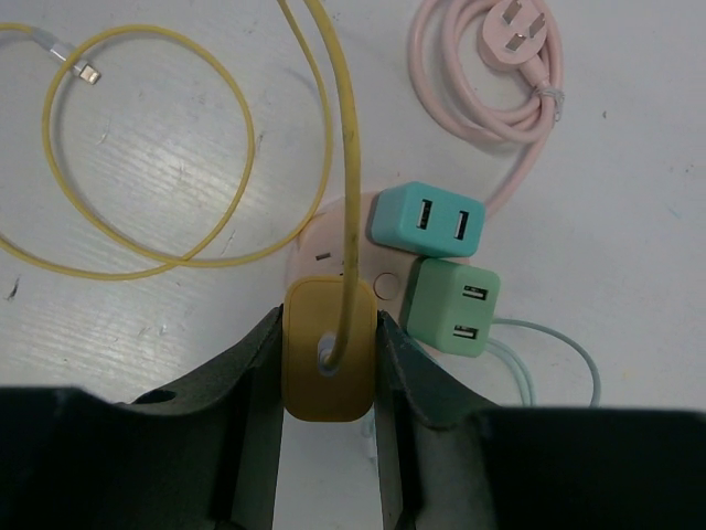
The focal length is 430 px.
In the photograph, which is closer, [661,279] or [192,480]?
[192,480]

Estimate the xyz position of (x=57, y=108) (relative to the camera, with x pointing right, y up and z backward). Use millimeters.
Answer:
(-145, 79, -211)

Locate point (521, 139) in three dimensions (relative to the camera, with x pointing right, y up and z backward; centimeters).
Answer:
(10.0, 7.5, -25.3)

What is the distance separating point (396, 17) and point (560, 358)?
0.793 feet

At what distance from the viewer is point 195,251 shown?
0.231 meters

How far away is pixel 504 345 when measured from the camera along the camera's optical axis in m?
0.282

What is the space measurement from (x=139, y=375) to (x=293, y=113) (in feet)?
0.543

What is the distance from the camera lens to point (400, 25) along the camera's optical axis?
0.816 ft

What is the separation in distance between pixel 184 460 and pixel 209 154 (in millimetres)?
200

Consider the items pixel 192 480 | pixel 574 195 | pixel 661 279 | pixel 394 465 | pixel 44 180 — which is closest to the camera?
pixel 192 480

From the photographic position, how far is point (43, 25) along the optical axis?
20.7 centimetres

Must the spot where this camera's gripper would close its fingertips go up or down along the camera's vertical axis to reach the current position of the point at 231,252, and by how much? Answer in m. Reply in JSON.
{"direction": "up", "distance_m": 0.026}

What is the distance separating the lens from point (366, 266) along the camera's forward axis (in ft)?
0.737

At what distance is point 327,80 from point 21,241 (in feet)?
0.586

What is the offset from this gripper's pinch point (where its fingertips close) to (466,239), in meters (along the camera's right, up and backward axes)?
(0.056, 0.030, -0.038)

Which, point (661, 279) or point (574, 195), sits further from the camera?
point (661, 279)

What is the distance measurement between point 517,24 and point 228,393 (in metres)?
0.267

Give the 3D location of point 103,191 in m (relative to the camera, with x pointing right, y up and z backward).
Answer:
(-0.127, 0.039, -0.219)

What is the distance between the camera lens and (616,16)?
11.03 inches

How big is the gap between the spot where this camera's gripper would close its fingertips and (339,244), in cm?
7.8

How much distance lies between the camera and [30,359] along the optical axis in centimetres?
21.8

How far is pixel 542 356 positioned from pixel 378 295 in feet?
0.453

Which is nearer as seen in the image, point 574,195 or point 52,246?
point 52,246

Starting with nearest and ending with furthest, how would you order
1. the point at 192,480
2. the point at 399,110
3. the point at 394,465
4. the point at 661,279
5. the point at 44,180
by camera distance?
the point at 192,480 → the point at 394,465 → the point at 44,180 → the point at 399,110 → the point at 661,279

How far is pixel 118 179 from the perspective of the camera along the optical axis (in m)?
0.220

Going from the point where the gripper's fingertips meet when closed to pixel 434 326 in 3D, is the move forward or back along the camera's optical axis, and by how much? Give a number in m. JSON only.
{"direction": "forward", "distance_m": 0.045}

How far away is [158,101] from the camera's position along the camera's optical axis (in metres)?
0.222
